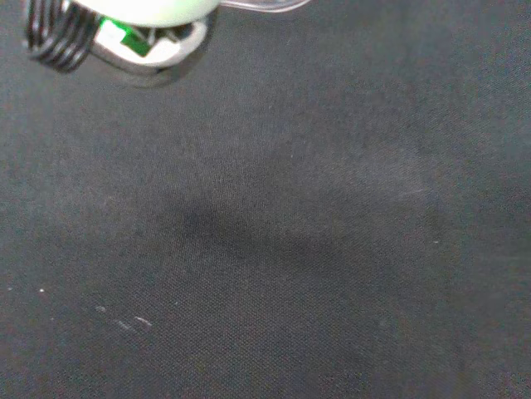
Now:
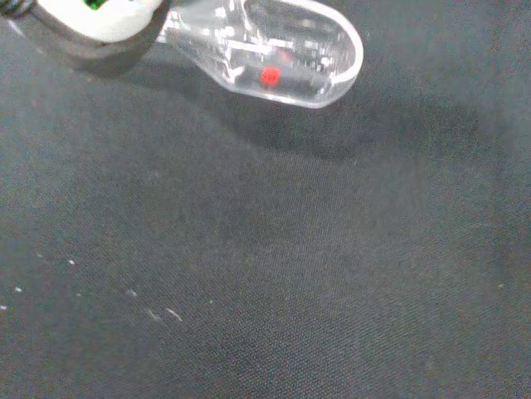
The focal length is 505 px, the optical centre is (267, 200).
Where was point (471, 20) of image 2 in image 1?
[378, 14]
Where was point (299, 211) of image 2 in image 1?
[247, 208]
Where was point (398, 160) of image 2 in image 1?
[330, 148]
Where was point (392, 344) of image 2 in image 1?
[346, 311]
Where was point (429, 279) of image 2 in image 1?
[371, 248]
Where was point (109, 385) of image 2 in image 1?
[91, 395]
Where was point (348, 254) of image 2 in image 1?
[296, 239]
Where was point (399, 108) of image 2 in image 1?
[324, 102]
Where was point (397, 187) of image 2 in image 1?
[332, 172]
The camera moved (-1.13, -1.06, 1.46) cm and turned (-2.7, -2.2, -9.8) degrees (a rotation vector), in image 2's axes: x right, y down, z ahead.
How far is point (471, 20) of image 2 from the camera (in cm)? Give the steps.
In image 1: (378, 14)
Lens distortion: small
Without the rotation = (378, 14) rotated by (2.7, 2.2, 9.8) degrees = (434, 9)
Parallax in x = 434 − 471 = -37 px
Pixels from centre = 434 − 267 = 167 px
Depth = (focal length × move right − pixels from centre × move ahead) / parallax = (505 × (-1.13) − 167 × 1.46) / (-37) = (-570.65 − 243.82) / (-37) = -814.47 / (-37) = 22.0 cm
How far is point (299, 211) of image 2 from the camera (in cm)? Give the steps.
In image 1: (247, 208)
Lens distortion: small
Without the rotation = (247, 208) rotated by (2.7, 2.2, 9.8) degrees = (267, 182)
Parallax in x = 267 − 299 = -32 px
Pixels from centre = 267 − 267 = 0 px
Depth = (focal length × move right − pixels from centre × move ahead) / parallax = (505 × (-1.13) − 0 × 1.46) / (-32) = (-570.65 − 0) / (-32) = -570.65 / (-32) = 17.8 cm
